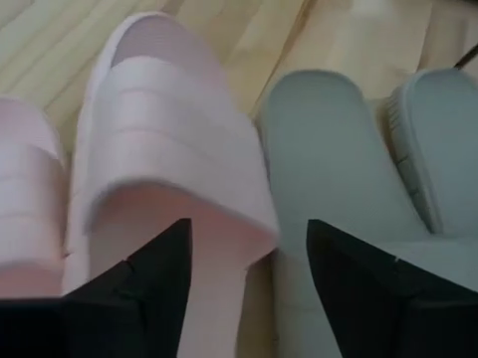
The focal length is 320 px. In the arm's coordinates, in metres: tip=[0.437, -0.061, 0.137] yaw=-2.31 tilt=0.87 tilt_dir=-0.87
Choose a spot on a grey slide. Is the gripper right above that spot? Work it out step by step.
Grey slide: at (319, 170)
Spot straight below the gripper: (224, 276)
Offset right in the image ≈ 0.062 m
Offset up in the image ≈ 0.070 m
Image right, in the arm's axes = (cos(yaw), sin(yaw)) = (cos(-2.31), sin(-2.31)) = (-0.674, -0.739)
Image up, in the arm's axes = (-sin(yaw), cos(yaw)) = (0.739, -0.674)
Move = offset right * image right + offset up * image up = 0.062 * (-0.674, -0.739) + 0.070 * (0.739, -0.674) = (0.010, -0.093) m
Target = tip + move = (0.437, -0.061) + (0.010, -0.093) = (0.447, -0.154) m
Distance to move = sqrt(0.010^2 + (-0.093)^2) = 0.094 m
Lined up (within 0.02 m)? 0.094 >= 0.02, so no
